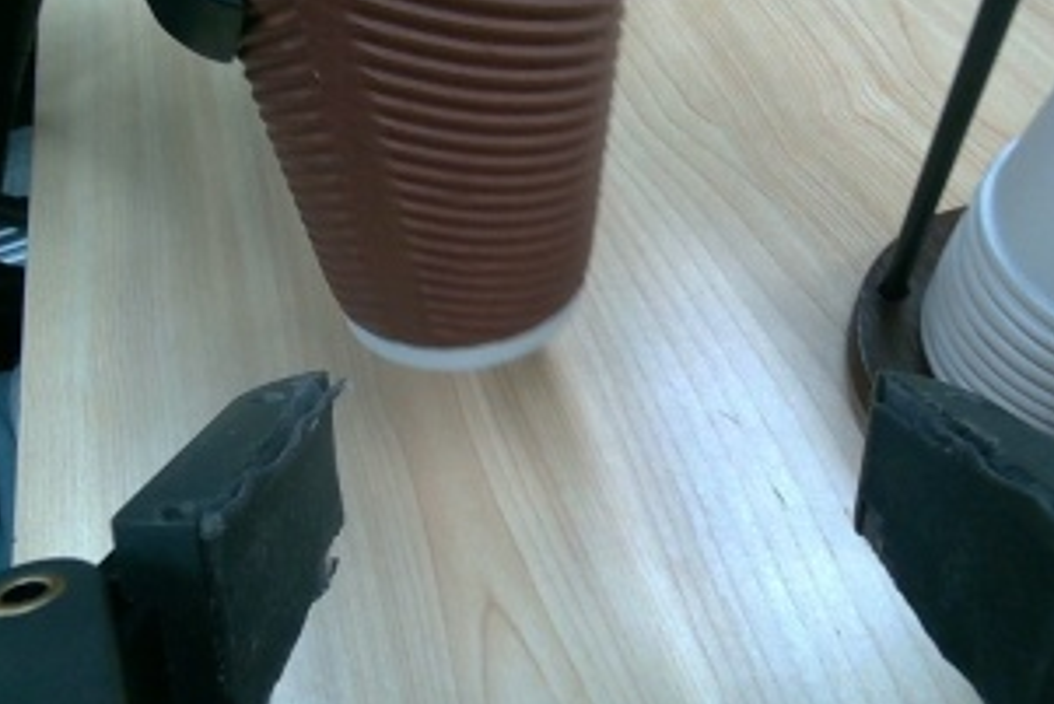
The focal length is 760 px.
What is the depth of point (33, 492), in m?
0.227
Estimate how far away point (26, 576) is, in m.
0.065
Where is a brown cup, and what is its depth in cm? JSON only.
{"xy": [435, 152], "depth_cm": 13.1}
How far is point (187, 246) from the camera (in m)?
0.275
